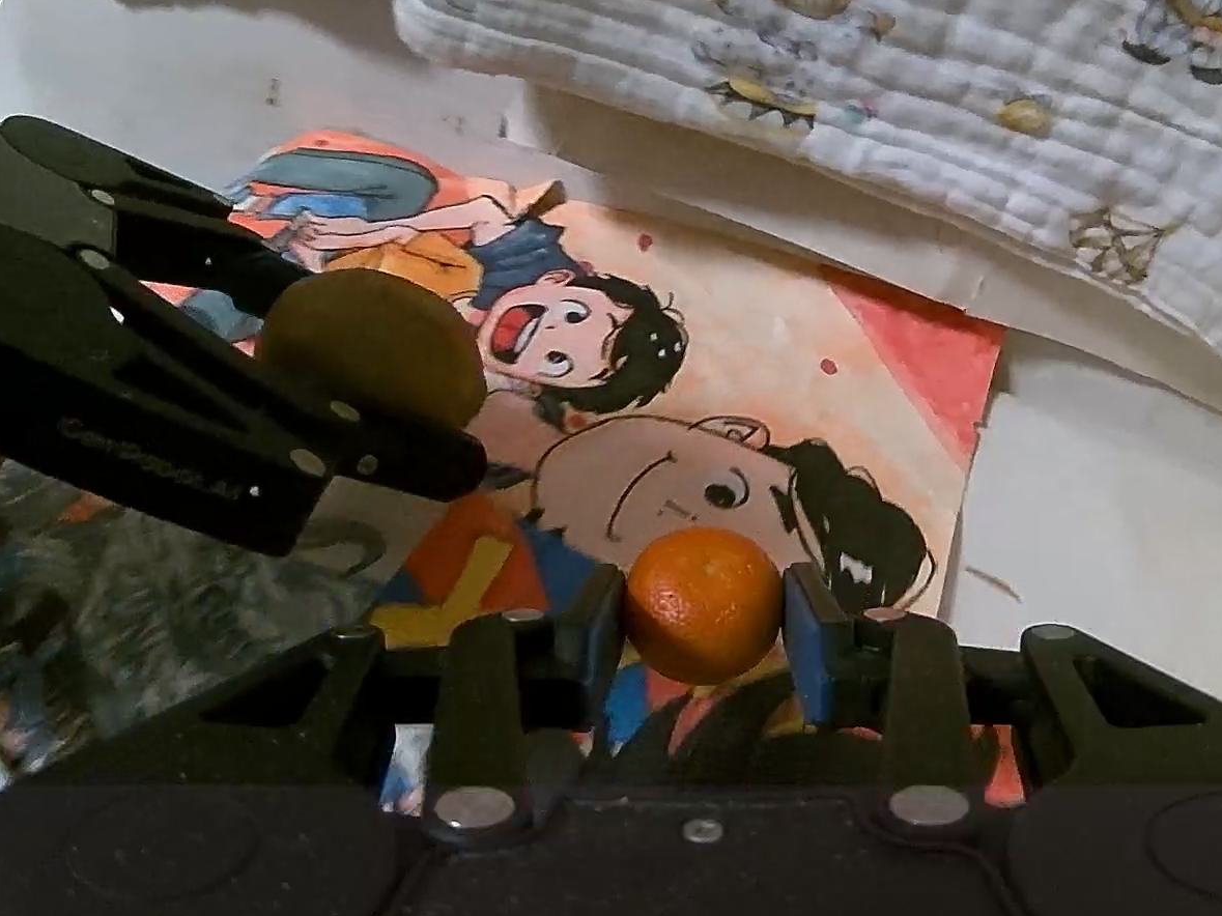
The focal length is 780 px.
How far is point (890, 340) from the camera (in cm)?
29.4
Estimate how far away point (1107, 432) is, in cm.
28.0
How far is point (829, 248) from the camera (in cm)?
28.1
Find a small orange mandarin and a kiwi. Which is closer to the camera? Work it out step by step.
Small orange mandarin: pixel (704, 600), depth ≈ 13.5 cm
Kiwi: pixel (369, 342), depth ≈ 17.2 cm
Comparison: 13.5 < 17.2
Answer: small orange mandarin
